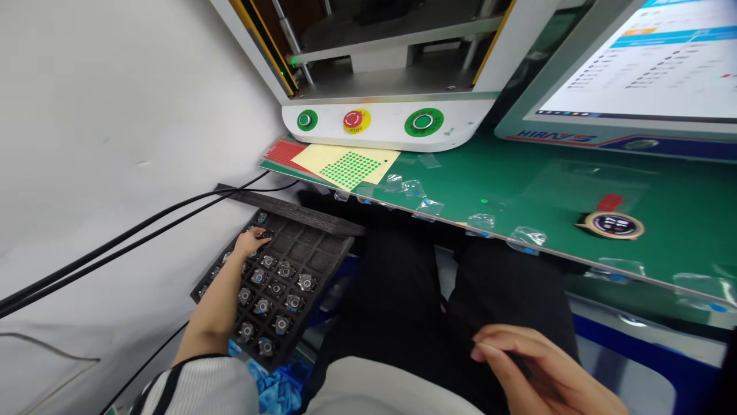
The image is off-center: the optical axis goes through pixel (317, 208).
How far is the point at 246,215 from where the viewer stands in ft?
2.078

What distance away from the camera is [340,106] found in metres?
0.383

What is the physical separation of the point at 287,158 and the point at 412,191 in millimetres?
322

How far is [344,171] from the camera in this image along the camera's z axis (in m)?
0.405

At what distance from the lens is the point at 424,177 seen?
34.0 centimetres

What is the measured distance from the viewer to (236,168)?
51.6 cm

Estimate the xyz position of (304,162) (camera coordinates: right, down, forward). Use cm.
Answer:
(-3.2, -15.0, 45.6)

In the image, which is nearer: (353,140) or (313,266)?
(353,140)

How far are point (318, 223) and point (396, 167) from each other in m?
0.217

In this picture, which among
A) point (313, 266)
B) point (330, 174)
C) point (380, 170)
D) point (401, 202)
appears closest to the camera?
point (401, 202)

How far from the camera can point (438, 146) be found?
32.9 centimetres

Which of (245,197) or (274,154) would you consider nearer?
(245,197)

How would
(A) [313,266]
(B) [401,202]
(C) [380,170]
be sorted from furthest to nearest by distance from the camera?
(A) [313,266], (C) [380,170], (B) [401,202]

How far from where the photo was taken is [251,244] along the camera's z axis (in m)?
0.493

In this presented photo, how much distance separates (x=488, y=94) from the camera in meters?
0.266

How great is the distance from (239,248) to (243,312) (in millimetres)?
226

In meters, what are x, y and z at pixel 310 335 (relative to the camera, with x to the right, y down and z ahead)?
(-0.030, 0.772, 0.845)

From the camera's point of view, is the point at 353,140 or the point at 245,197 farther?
the point at 245,197

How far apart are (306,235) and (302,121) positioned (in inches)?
15.12

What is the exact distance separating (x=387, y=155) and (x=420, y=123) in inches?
3.52

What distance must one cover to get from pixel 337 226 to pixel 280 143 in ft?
1.234

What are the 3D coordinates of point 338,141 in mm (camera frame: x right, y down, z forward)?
(49, -200, 420)

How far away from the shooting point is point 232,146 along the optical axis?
19.14 inches
